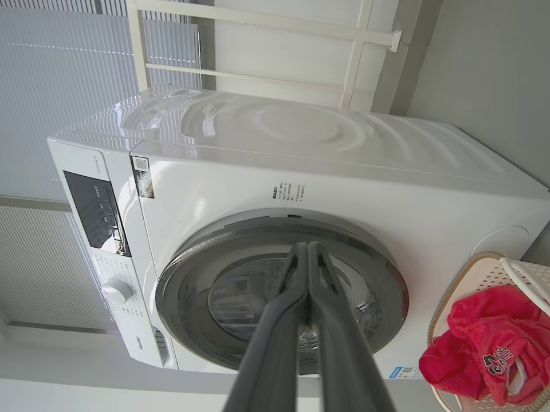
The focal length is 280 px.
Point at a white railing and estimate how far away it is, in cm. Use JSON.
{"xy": [357, 33], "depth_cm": 99.8}
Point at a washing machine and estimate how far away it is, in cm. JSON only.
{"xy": [214, 176], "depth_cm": 40.7}
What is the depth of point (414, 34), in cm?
91.9
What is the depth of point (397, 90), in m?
1.01
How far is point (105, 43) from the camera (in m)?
1.11
